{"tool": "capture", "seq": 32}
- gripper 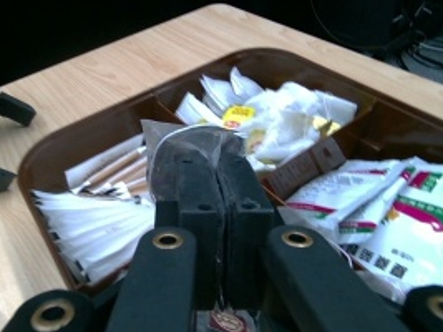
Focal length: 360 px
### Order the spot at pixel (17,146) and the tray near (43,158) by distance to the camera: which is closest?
The tray near (43,158)

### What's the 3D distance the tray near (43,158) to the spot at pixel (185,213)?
Approx. 20.8 cm

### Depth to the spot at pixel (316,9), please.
Approx. 146.9 cm

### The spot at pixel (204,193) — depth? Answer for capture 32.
Approx. 8.9 cm

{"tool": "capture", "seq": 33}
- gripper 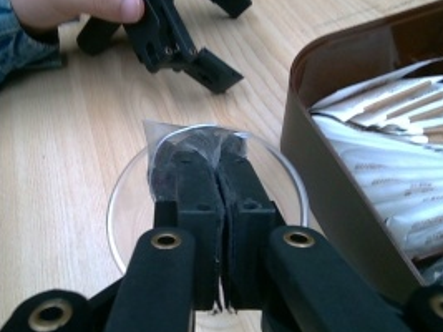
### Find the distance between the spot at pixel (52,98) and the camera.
Approx. 27.9 cm

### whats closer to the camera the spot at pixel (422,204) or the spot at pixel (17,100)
The spot at pixel (422,204)

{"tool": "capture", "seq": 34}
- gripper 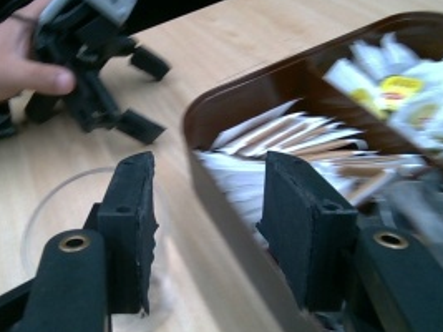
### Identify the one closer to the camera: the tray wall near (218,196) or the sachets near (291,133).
The tray wall

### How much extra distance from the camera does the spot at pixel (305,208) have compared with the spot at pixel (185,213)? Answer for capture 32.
Approx. 15.1 cm

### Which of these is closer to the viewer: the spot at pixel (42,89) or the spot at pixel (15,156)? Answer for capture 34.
The spot at pixel (42,89)

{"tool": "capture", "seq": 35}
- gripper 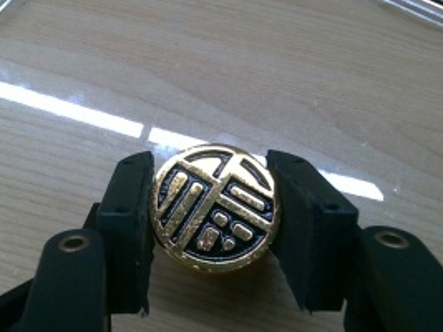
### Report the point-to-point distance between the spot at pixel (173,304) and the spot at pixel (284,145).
Approx. 6.6 cm

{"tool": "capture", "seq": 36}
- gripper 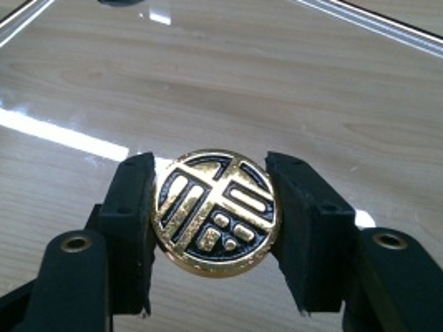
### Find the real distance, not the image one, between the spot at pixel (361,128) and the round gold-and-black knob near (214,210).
Approx. 15.6 cm

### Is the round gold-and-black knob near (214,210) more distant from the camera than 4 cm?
Yes

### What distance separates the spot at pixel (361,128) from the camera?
Approx. 21.7 cm

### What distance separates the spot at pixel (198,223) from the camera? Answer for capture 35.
Approx. 8.6 cm

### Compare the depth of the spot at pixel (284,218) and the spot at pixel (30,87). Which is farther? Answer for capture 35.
The spot at pixel (30,87)

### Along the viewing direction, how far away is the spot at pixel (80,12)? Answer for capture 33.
Approx. 22.3 cm

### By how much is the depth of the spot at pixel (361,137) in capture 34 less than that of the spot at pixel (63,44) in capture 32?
86.3 cm

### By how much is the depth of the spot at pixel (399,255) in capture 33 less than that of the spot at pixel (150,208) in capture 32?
7.1 cm

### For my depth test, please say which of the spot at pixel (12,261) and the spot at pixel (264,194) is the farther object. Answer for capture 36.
The spot at pixel (12,261)

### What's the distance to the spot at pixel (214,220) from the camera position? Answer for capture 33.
Approx. 8.1 cm

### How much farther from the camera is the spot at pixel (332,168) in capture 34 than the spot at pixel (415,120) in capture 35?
9.1 cm

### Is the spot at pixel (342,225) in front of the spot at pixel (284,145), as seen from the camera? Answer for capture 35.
Yes

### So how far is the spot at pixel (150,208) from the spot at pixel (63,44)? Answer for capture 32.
Approx. 112.1 cm

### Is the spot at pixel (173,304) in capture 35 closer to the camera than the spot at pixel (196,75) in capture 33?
Yes

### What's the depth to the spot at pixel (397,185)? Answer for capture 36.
Approx. 19.9 cm

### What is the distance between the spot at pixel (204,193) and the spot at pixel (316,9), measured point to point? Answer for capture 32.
Approx. 156.4 cm

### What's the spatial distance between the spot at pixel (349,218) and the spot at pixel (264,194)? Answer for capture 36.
Approx. 2.2 cm

